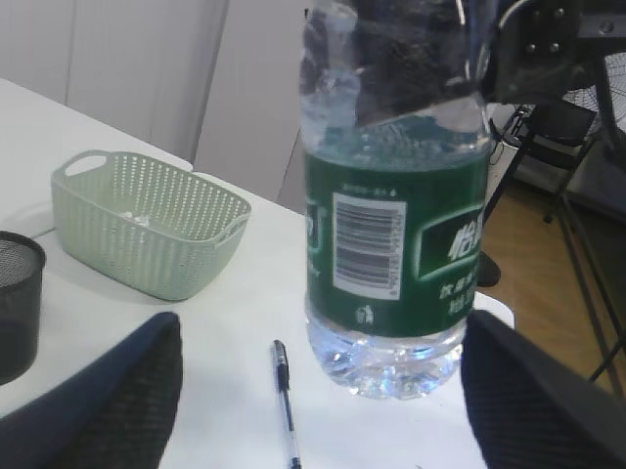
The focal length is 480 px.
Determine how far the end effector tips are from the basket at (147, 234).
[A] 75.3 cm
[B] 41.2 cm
B
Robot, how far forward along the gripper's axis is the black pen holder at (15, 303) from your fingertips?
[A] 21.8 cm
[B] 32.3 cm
A
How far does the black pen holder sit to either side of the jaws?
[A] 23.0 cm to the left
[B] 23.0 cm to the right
A
